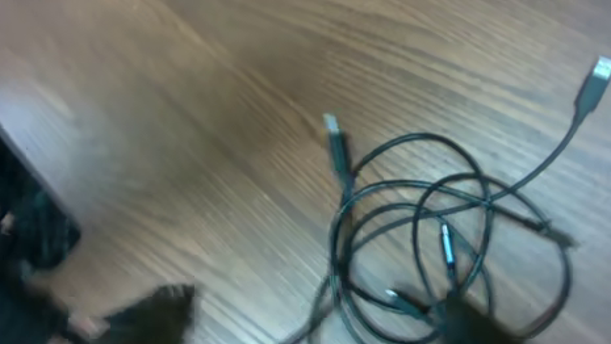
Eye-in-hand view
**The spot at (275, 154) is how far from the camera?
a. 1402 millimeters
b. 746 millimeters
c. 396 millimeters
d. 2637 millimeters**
c. 396 millimeters

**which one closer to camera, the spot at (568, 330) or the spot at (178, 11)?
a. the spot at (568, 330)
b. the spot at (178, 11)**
a. the spot at (568, 330)

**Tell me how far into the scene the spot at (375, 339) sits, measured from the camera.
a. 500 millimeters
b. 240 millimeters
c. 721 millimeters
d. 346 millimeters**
d. 346 millimeters

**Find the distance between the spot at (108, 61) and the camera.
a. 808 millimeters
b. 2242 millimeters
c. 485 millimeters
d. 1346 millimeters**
c. 485 millimeters

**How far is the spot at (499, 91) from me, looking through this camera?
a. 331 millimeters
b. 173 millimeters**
a. 331 millimeters

